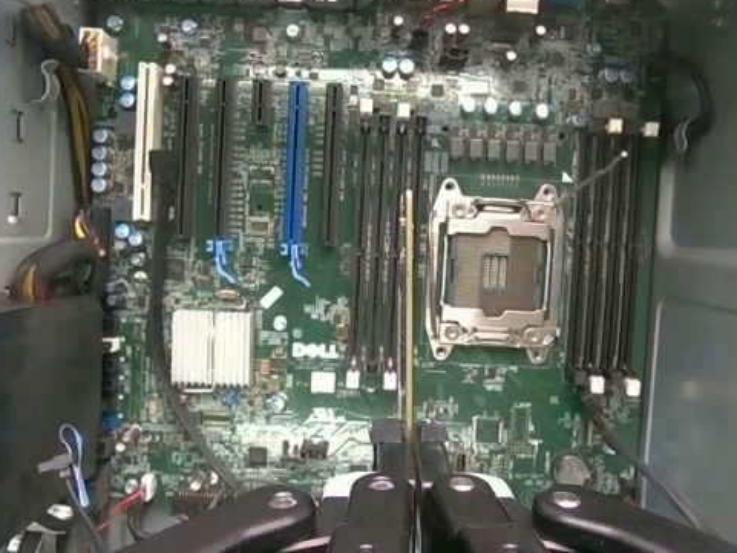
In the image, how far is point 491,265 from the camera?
13.50 inches

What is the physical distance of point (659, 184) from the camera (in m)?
0.342

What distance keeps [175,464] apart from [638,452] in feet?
0.889

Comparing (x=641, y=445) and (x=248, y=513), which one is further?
(x=641, y=445)

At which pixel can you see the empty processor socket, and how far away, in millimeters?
(495, 270), 343 millimeters

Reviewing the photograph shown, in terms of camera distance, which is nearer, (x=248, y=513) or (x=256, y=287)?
(x=248, y=513)

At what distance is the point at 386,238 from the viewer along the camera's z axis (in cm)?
34.3

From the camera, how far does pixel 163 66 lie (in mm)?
338

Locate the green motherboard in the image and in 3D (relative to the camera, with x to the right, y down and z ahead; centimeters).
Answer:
[248,248], at (-6.8, -1.6, 34.6)

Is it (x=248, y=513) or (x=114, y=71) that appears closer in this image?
(x=248, y=513)

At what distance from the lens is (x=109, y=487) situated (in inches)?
13.91

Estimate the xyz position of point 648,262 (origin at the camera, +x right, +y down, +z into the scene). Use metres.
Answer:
(0.162, -0.008, 0.344)

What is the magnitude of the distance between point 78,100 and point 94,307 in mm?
111

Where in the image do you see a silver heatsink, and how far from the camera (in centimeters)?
(213,346), 34.4 centimeters

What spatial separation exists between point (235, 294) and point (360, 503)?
257 mm

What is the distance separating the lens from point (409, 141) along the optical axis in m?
0.337

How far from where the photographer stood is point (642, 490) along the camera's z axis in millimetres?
349

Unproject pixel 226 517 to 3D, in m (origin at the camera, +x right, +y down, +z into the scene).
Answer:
(-0.022, 0.038, 0.096)

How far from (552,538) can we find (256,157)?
0.283 m

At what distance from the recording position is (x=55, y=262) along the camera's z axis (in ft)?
0.922

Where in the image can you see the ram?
(408, 294)
